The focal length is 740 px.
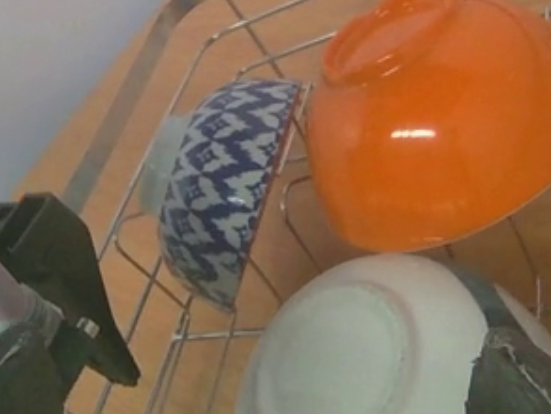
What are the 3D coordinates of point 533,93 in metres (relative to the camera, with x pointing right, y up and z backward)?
(0.082, 0.036, -0.234)

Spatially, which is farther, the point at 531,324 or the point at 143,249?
the point at 143,249

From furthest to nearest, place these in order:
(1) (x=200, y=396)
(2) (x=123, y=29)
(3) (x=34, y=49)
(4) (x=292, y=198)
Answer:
(2) (x=123, y=29)
(3) (x=34, y=49)
(4) (x=292, y=198)
(1) (x=200, y=396)

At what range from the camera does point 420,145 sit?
0.240 meters

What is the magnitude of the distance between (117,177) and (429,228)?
389 mm

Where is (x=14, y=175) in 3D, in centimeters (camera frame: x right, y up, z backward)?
(-27.1, 3.3, -76.4)

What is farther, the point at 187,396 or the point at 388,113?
the point at 187,396

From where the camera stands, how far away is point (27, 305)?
16.9cm

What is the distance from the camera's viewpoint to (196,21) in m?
0.690

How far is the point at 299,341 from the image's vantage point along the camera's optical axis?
0.244 m

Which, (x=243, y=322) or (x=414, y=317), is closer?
(x=414, y=317)

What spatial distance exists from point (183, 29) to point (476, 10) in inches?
19.12

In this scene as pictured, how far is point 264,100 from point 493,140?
0.369 feet

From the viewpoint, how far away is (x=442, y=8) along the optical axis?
25.1 centimetres

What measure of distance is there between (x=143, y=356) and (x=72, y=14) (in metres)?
0.468

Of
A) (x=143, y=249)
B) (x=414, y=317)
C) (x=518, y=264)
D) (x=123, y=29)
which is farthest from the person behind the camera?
(x=123, y=29)

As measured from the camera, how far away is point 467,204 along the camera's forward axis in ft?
0.783

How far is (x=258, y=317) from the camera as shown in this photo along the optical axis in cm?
40.0

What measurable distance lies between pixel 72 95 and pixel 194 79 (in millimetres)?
232

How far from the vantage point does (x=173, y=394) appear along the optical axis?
40.5 cm

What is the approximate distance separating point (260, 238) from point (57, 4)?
46.0cm

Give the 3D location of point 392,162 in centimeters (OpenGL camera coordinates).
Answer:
(3.8, 1.5, -24.6)

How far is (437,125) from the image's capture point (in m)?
0.237
